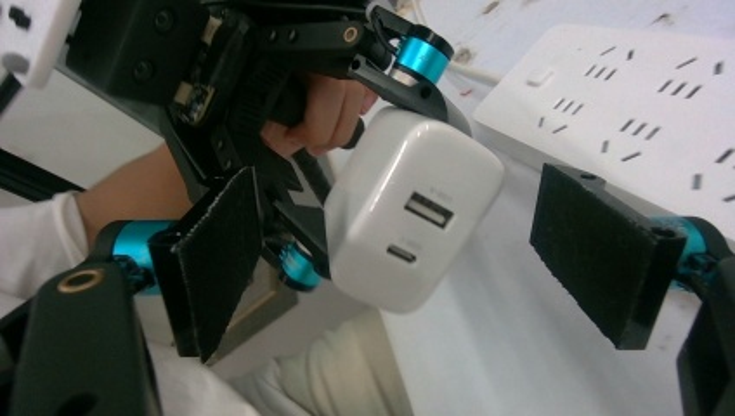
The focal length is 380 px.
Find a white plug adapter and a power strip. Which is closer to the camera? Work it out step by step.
White plug adapter: at (420, 179), depth ≈ 8.8 cm
Power strip: at (611, 104), depth ≈ 19.4 cm
Comparison: 8.8 < 19.4
Answer: white plug adapter
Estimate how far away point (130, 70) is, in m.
0.14
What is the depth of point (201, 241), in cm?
8.0
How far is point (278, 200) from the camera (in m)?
0.14
